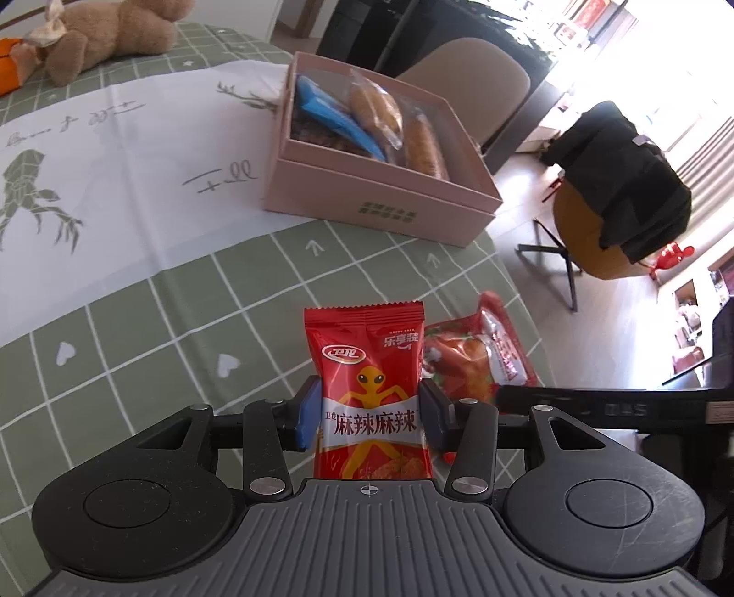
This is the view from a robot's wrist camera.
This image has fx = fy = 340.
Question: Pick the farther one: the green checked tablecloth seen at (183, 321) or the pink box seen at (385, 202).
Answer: the pink box

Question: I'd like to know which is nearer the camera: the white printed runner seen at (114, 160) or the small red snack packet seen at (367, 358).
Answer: the small red snack packet

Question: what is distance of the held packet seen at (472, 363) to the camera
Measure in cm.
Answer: 23.4 centimeters

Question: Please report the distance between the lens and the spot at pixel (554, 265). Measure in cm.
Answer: 199.7 centimeters

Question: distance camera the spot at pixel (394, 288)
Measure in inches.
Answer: 10.6 inches

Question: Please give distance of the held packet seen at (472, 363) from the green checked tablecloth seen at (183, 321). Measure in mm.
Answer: 195 millimeters

